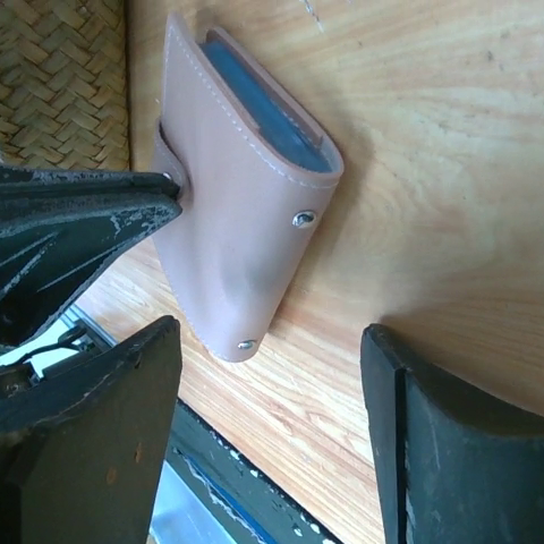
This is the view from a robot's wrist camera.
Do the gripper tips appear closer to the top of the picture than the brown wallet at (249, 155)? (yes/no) no
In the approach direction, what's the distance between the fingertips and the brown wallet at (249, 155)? 24 millimeters
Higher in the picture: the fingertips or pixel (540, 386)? the fingertips
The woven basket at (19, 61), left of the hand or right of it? left
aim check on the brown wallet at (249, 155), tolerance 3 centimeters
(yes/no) no
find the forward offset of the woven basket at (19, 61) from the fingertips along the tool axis 94 millimeters
